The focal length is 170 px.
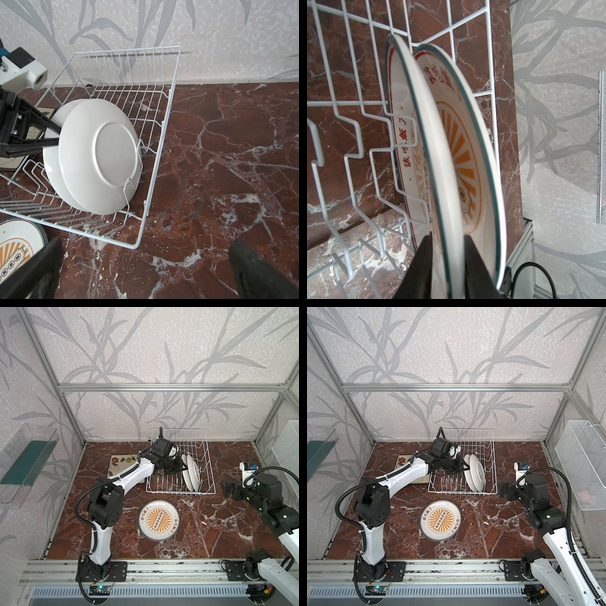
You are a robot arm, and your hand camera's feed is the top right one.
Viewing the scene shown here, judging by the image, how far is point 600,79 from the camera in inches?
14.61

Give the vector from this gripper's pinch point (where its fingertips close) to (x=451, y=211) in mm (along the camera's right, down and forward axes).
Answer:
(4, -29, -32)

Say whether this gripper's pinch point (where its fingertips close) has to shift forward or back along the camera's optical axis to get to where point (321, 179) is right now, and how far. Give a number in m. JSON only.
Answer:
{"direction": "forward", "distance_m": 0.075}

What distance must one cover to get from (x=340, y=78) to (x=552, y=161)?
614mm

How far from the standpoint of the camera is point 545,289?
2.305 ft

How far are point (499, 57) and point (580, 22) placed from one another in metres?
0.229

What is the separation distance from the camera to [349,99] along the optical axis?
0.611ft

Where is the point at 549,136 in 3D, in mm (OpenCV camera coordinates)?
(303, -40, 570)

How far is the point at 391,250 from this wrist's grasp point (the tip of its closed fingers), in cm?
18.4

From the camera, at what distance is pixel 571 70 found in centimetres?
49.6

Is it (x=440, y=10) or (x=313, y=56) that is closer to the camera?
(x=313, y=56)

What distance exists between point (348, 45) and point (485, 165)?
8.04 inches

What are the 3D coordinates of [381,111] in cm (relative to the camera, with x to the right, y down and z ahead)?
(-9.9, -4.6, 21.4)

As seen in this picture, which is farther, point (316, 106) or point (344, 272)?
point (344, 272)

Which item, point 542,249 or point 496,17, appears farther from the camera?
point 542,249

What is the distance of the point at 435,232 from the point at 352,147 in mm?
144

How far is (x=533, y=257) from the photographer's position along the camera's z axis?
69.9 cm

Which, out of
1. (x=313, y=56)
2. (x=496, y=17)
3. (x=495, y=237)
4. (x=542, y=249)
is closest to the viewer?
(x=495, y=237)

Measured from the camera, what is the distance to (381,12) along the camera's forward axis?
0.213 metres

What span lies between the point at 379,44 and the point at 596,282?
0.862 metres

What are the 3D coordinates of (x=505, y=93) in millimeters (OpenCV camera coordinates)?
(136, -146, 482)

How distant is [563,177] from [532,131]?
0.551 ft

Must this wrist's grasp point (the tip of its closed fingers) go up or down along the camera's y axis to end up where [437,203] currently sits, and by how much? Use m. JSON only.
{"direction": "up", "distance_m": 0.032}

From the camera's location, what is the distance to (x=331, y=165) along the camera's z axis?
17.6cm

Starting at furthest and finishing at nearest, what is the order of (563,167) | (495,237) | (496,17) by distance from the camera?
1. (563,167)
2. (496,17)
3. (495,237)

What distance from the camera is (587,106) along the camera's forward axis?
493 millimetres

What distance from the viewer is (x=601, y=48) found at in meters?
0.448
